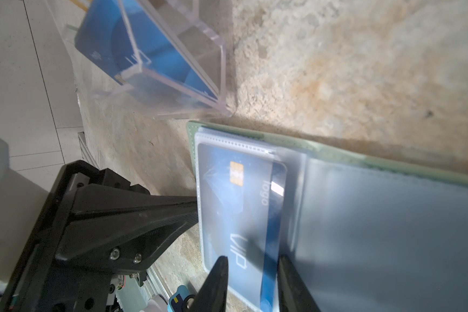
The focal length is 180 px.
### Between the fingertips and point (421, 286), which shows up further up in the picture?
the fingertips

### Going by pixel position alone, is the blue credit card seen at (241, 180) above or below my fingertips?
above

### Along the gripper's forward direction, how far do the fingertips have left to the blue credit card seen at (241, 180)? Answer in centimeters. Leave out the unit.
1.5

